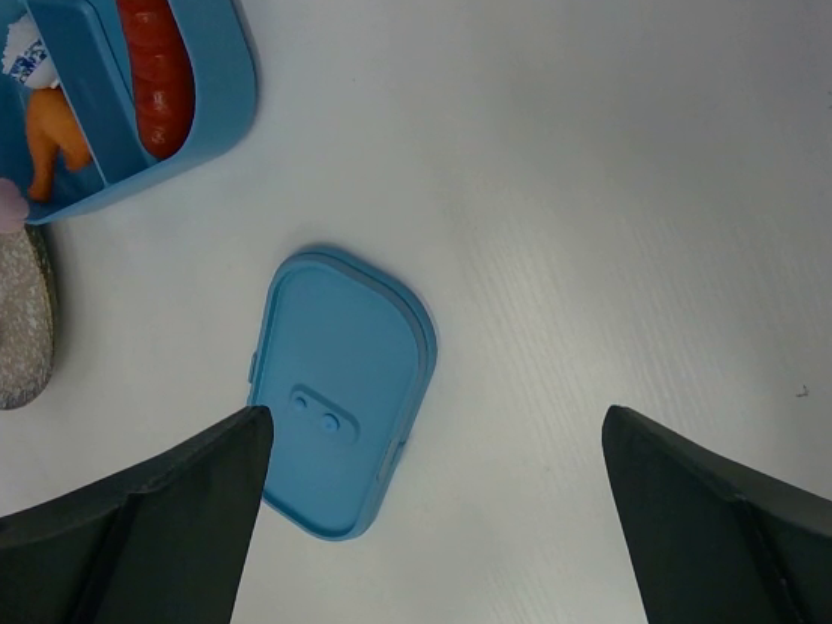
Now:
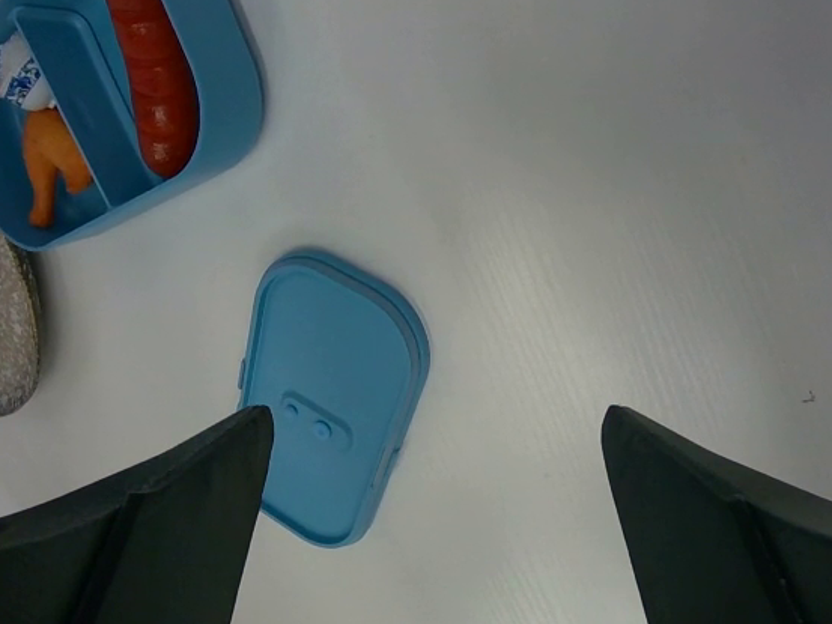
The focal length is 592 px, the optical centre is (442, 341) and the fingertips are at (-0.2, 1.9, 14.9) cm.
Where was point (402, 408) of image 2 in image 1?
[409, 401]
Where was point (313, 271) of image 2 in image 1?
[326, 266]
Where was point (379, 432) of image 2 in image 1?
[386, 425]
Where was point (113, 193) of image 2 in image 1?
[111, 172]
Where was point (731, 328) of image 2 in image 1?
[729, 324]
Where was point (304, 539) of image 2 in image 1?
[308, 532]
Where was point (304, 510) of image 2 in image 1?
[309, 503]
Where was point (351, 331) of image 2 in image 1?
[361, 326]
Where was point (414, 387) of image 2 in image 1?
[421, 381]
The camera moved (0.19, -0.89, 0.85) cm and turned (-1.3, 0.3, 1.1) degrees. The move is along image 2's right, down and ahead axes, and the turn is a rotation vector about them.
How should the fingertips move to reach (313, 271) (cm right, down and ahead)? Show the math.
In image 1: (326, 266)
Lens distortion: small
With the camera's turn undone = (326, 266) rotated by (1.3, -0.3, -1.1) degrees = (321, 255)
Shift in y = 255 - 271 = -16 px
Pixels from centre = 255 - 341 = -86 px
Depth = (focal length × move down - pixels from centre × move ahead) / shift = (592 × (-0.89) - (-86) × 0.85) / (-16) = (-526.88 - (-73.1)) / (-16) = -453.78 / (-16) = 28.4 cm
Right of the camera = (x - centre x) × depth / focal length = (313 - 442) × 28.4 / 592 = -6.2 cm
Down from the camera = (y - centre y) × depth / focal length = (271 - 341) × 28.4 / 592 = -3.4 cm
From the fingertips = (right, down, depth) - fingertips = (-6.2, -3.4, 28.4) - (-0.2, 1.9, 14.9) = (-6.0, -5.3, 13.5) cm
Between the fingers? no
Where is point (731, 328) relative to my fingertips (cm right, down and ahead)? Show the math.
In image 1: (729, 324)
Lens distortion: small
With the camera's turn undone = (729, 324) rotated by (1.3, -0.3, -1.1) degrees = (725, 305)
Shift in y = 305 - 328 = -23 px
Pixels from centre = 305 - 341 = -36 px
Depth = (focal length × move down - pixels from centre × move ahead) / shift = (592 × (-0.89) - (-36) × 0.85) / (-23) = (-526.88 - (-30.6)) / (-23) = -496.28 / (-23) = 21.6 cm
Right of the camera ≈ 10.7 cm
Down from the camera ≈ -0.5 cm
From the fingertips = (right, down, depth) - fingertips = (10.7, -0.5, 21.6) - (-0.2, 1.9, 14.9) = (10.9, -2.4, 6.7) cm
Between the fingers? no
